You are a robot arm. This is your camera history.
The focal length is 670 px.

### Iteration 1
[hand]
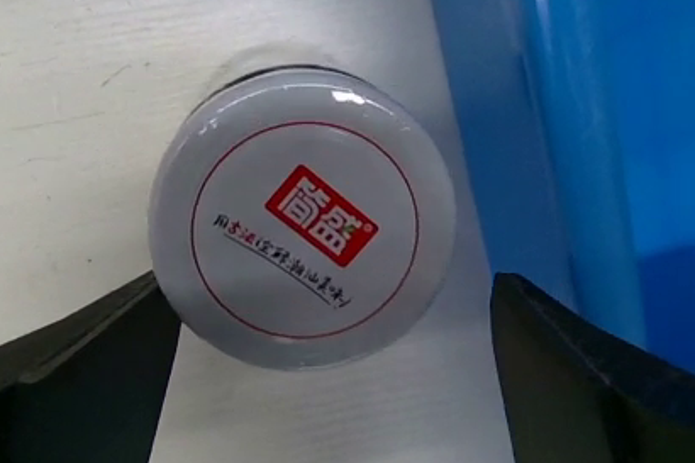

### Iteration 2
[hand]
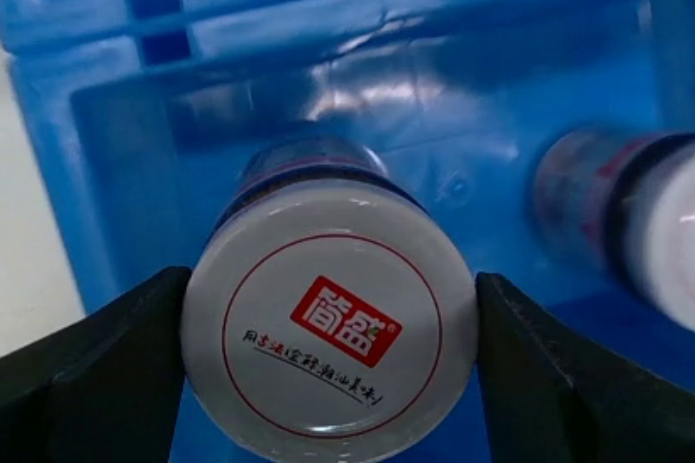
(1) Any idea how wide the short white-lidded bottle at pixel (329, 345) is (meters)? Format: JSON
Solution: {"value_m": 0.059}
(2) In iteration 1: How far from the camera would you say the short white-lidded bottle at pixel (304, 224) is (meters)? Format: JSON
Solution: {"value_m": 0.129}
